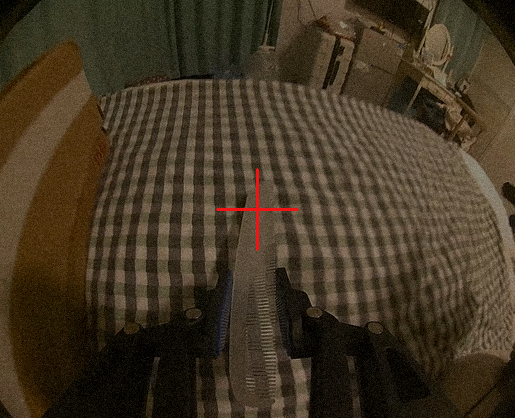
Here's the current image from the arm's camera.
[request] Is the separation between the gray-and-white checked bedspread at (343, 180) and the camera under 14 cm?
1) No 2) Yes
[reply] 1
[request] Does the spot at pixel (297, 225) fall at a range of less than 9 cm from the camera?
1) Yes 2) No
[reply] 2
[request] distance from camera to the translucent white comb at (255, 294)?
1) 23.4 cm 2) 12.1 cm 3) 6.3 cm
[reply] 2
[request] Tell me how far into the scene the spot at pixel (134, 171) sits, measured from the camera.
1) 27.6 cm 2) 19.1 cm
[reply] 2
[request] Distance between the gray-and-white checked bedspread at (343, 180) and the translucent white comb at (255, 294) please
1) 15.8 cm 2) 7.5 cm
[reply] 1
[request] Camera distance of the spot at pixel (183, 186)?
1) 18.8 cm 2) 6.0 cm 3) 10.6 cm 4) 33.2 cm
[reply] 1
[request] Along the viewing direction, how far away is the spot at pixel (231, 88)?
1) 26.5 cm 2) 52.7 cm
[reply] 1
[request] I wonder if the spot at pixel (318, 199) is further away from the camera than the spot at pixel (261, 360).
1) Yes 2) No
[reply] 1
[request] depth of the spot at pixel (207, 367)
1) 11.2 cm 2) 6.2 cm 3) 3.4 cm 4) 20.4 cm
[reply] 1
